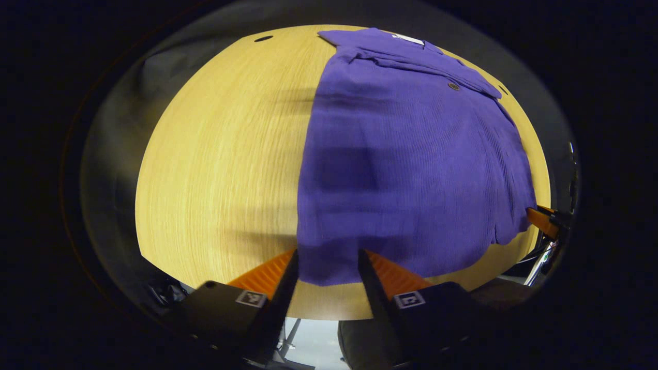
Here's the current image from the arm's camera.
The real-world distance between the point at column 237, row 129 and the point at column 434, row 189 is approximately 24 centimetres.
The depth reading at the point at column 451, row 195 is 14 centimetres.
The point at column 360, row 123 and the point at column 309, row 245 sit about 15 centimetres from each other.
